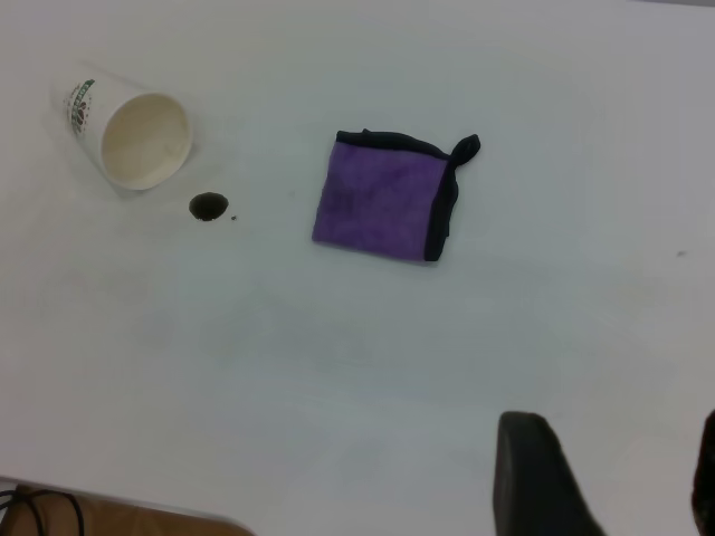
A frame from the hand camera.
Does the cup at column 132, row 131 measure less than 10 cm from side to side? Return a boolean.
True
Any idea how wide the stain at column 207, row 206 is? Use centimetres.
It measures about 3.4 cm.
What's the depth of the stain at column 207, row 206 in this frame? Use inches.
About 23.6 in from the camera.
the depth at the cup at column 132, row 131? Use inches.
The camera is 23.9 in from the cup at column 132, row 131.
